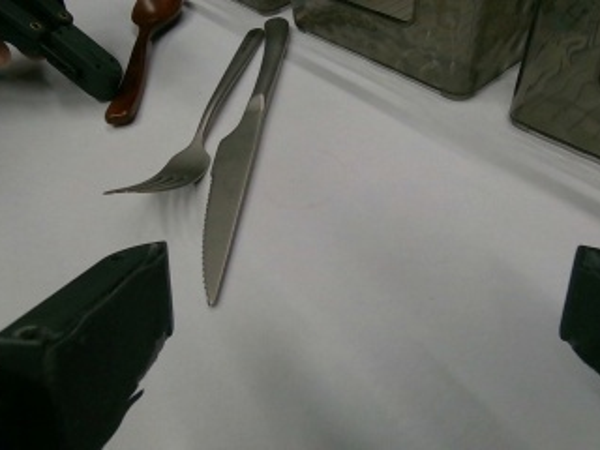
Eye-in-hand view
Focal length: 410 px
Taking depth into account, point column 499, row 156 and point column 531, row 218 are 37 mm apart.
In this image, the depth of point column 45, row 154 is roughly 240 mm.
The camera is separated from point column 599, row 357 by 74 mm.
